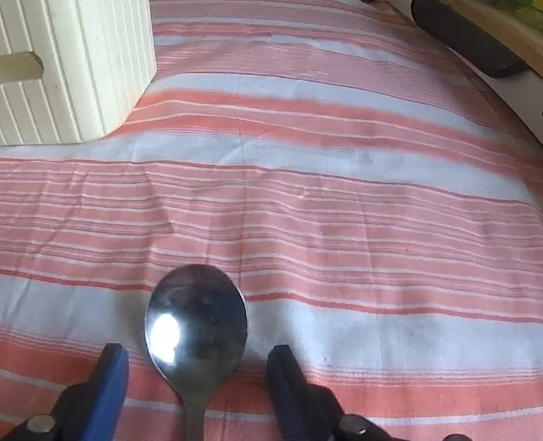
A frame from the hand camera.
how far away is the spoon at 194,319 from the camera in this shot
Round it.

12 cm.

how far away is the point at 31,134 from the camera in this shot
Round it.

19 cm.

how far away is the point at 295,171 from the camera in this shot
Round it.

20 cm.

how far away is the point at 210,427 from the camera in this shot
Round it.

10 cm.

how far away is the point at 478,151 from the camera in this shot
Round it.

24 cm.

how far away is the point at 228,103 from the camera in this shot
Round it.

24 cm.

